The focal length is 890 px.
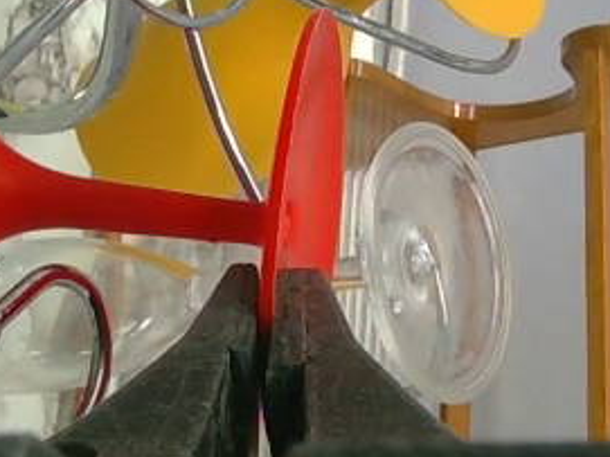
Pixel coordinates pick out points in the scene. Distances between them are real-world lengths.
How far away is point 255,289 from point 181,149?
7.90 inches

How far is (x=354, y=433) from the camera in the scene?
82 millimetres

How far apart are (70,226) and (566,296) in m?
0.539

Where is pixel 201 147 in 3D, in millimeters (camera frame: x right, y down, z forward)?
(-38, -30, 321)

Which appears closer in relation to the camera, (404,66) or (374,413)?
(374,413)

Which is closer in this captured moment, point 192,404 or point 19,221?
point 192,404

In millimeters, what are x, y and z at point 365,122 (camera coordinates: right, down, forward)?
(35, -62, 513)

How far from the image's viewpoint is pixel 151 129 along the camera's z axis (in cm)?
32.7

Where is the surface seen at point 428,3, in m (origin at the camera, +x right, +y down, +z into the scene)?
(0.114, -0.207, 0.805)

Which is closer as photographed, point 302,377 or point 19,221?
point 302,377

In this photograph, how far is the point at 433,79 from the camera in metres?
0.780

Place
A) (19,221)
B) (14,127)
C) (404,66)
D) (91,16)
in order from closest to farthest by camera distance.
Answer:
(19,221)
(14,127)
(91,16)
(404,66)

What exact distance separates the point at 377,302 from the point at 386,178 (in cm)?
3.5

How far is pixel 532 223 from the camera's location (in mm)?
675

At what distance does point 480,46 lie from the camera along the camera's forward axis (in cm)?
75.3

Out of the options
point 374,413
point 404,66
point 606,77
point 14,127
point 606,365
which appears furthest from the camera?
point 404,66

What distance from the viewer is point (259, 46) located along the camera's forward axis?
29.2 centimetres

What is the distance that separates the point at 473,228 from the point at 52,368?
34.8 cm

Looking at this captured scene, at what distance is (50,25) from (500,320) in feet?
0.444

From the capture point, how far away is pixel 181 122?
12.54 inches

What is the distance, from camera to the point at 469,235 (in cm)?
23.9

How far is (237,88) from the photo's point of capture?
298 mm
